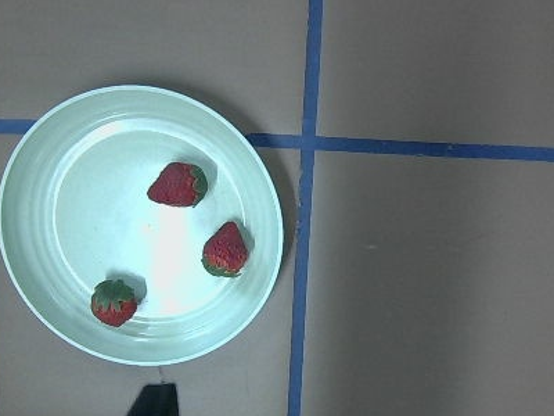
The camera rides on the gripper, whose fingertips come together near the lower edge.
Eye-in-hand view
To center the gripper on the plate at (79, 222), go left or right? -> left
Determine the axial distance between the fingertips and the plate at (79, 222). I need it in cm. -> 30.4cm
